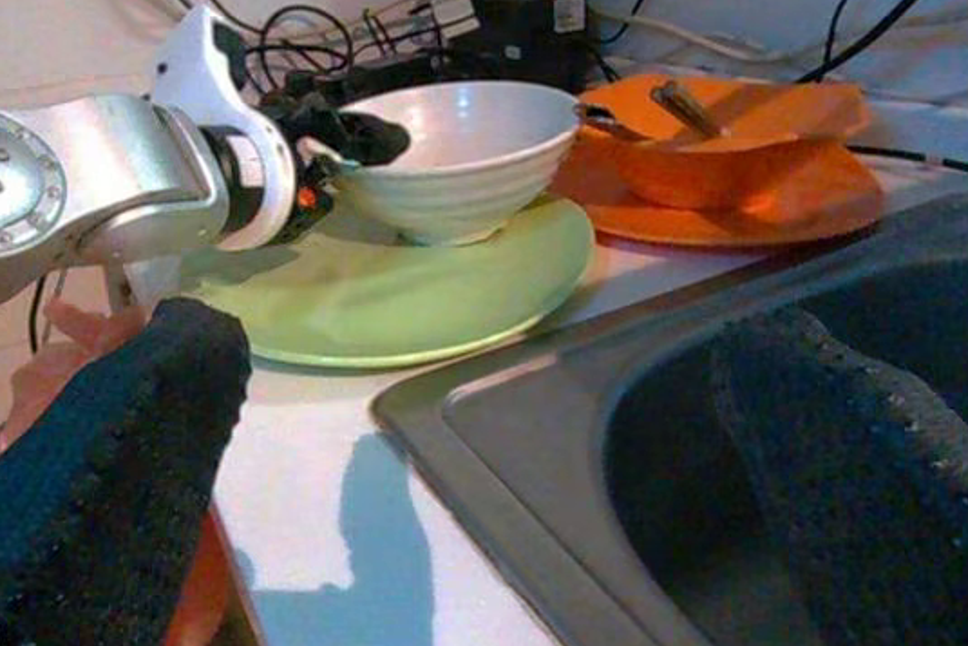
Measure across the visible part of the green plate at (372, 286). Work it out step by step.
Real size ≈ 20.3 cm
Opposite edges: (189, 294), (580, 277)
Size in the image = sqrt((580 - 189)^2 + (294 - 277)^2) = 391 px
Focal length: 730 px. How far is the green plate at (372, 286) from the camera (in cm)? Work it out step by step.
Depth = focal length * real size / size in the image = 730 * 20.3 / 391 = 37.9 cm
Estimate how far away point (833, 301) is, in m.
0.366
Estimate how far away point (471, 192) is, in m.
0.368
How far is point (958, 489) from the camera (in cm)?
6.3
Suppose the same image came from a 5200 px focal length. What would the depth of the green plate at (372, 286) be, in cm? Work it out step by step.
Depth = focal length * real size / size in the image = 5200 * 20.3 / 391 = 270.0 cm
